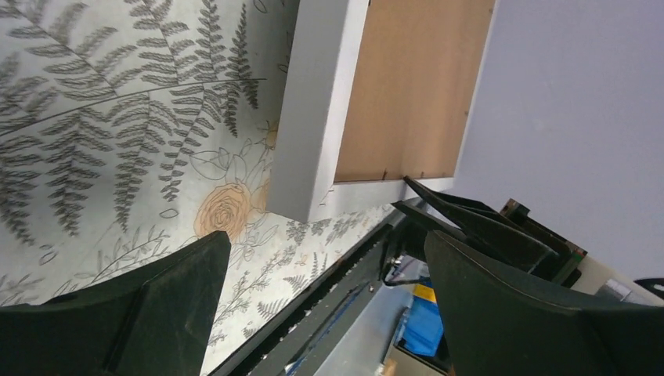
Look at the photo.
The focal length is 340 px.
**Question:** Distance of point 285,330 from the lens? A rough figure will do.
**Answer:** The camera is 304 mm from point 285,330.

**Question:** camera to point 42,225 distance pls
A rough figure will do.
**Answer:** Roughly 110 mm.

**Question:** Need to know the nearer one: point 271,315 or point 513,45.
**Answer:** It looks like point 271,315 is nearer.

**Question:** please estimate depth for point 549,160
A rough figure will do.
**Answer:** It's roughly 710 mm from the lens.

